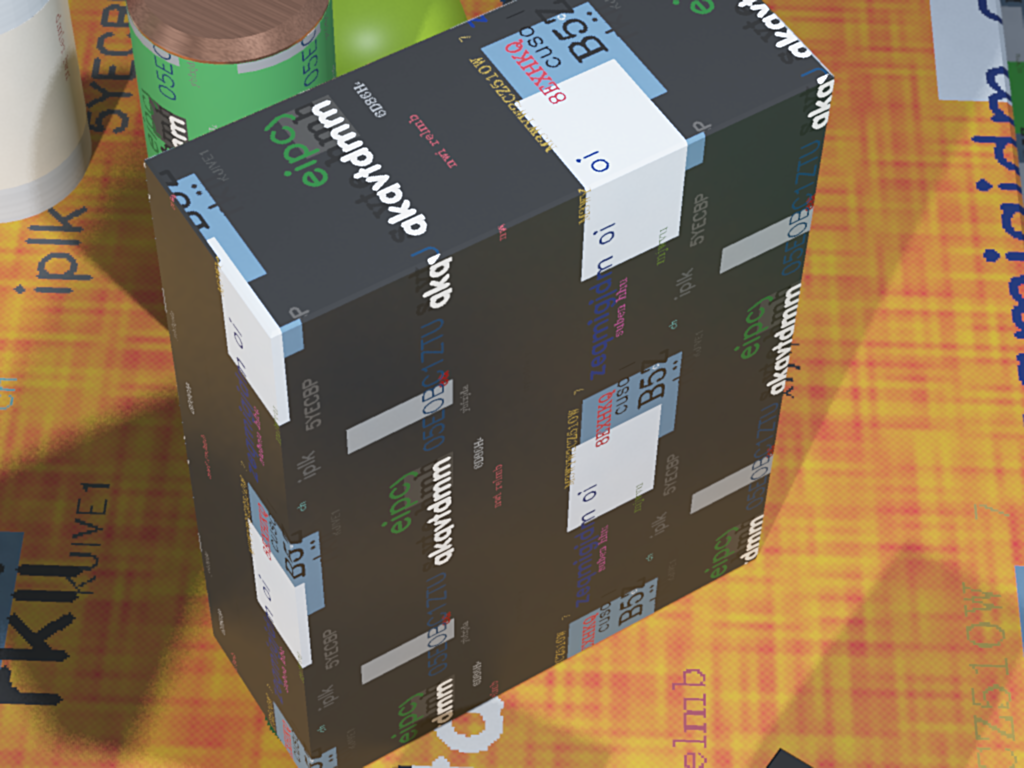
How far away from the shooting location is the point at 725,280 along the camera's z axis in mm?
608

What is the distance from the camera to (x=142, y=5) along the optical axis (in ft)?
2.182

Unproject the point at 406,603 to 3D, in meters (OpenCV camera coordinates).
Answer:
(-0.026, 0.053, 0.634)

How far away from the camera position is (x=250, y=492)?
598mm

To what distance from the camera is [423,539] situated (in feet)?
2.022

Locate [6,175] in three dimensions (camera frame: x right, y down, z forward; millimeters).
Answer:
(-151, -62, 779)

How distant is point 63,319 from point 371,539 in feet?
0.672

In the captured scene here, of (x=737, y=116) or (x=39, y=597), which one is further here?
(x=39, y=597)

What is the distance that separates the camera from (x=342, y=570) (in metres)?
0.606

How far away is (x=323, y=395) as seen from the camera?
55.0 cm

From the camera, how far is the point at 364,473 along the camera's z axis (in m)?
0.581

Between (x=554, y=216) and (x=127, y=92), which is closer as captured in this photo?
(x=554, y=216)

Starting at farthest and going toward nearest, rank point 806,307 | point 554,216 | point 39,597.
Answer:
point 806,307, point 39,597, point 554,216

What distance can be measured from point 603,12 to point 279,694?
0.199 metres

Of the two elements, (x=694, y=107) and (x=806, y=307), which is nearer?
(x=694, y=107)

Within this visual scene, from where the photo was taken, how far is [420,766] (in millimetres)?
685

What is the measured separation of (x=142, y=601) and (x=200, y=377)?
0.139 metres

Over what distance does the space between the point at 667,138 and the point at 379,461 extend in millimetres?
97

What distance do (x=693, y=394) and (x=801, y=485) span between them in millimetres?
112

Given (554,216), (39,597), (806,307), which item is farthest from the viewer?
(806,307)

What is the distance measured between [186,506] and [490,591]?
0.119 meters

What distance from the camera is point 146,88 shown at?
0.683m

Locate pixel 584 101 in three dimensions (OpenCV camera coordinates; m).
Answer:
(0.016, -0.061, 0.565)
